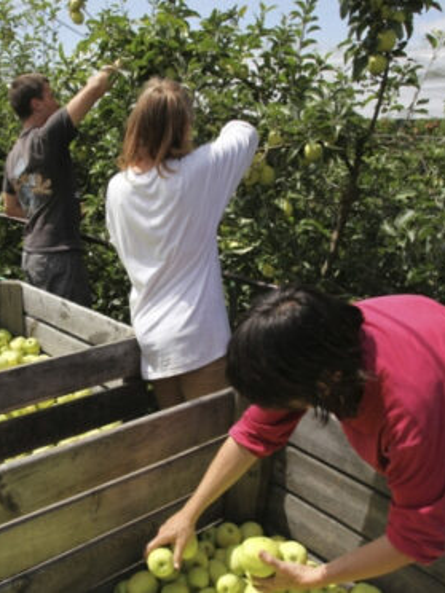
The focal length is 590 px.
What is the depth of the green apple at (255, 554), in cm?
185.6
